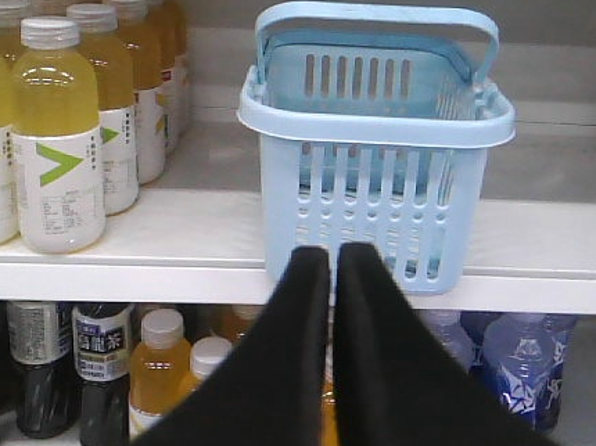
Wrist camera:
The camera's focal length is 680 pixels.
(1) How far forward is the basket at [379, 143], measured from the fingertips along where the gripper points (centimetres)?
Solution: 31.6 centimetres
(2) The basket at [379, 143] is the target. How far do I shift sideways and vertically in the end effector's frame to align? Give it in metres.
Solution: right: 0.035 metres, then down: 0.108 metres
